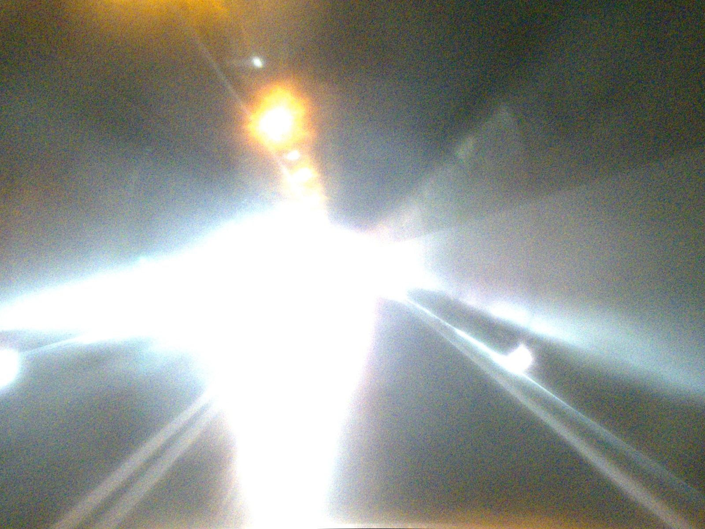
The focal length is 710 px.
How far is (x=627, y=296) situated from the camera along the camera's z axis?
940 cm

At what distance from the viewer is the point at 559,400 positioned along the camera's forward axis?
7772 mm

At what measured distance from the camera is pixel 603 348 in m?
9.93

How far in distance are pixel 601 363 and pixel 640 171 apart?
247cm

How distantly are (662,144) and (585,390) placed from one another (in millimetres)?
2962

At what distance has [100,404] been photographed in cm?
572

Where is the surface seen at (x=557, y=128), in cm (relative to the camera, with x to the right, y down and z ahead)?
(360, -228, 1242)

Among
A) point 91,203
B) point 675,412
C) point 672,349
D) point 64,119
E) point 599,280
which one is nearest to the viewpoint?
point 675,412

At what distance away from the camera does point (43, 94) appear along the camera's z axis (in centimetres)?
1409

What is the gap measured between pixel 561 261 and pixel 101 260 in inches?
501

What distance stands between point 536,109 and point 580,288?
3.57 meters

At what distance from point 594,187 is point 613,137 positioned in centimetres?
94

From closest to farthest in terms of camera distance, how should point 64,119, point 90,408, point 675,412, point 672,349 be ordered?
point 90,408 → point 675,412 → point 672,349 → point 64,119

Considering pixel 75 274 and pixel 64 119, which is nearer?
pixel 64 119

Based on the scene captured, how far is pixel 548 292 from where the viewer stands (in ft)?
43.5

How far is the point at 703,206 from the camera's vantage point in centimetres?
758

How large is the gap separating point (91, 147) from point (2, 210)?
400 cm

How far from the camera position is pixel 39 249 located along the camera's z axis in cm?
1536

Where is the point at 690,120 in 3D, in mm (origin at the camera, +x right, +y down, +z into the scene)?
(3721, -1515, 7713)

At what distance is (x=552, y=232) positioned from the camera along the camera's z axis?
13.5 metres

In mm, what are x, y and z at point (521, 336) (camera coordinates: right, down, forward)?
(3060, 1241, 12819)

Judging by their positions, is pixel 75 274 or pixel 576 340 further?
pixel 75 274

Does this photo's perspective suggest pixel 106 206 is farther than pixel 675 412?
Yes
